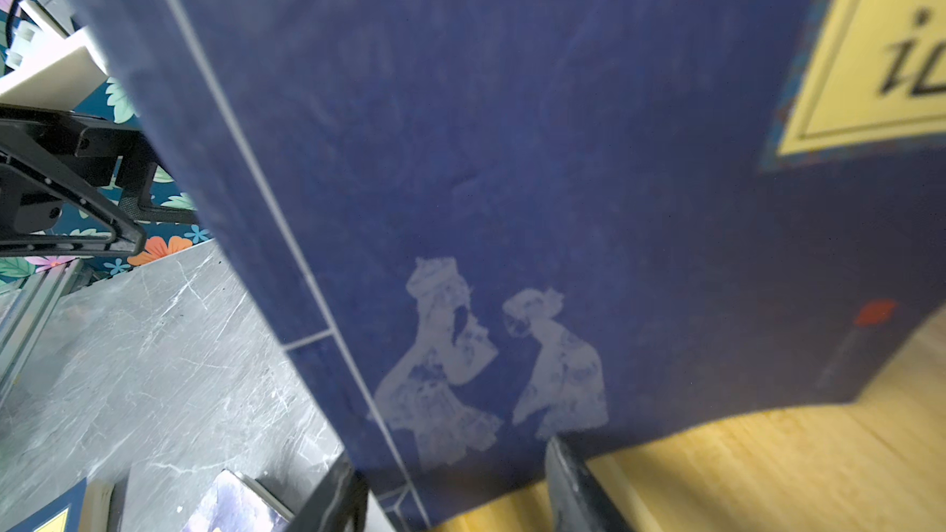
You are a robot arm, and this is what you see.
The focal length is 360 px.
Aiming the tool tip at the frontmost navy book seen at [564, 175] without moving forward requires 18 mm right and 72 mm up.
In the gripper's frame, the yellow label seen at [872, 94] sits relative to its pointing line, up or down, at 82 mm up.
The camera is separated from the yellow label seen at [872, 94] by 56 mm.
